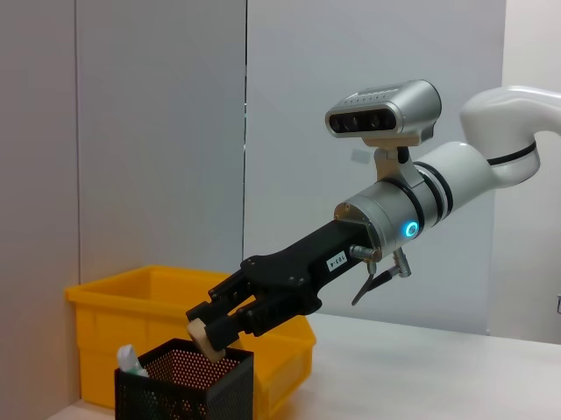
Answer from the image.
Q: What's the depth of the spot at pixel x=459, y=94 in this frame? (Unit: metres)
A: 0.801 metres
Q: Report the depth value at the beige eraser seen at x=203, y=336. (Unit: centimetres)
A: 38.9 centimetres
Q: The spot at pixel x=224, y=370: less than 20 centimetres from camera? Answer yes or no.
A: no
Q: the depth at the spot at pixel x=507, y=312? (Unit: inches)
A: 96.5 inches
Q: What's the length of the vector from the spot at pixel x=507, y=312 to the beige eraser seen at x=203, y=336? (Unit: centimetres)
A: 237.4 centimetres
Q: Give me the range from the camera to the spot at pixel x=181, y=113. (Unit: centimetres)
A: 71.3 centimetres
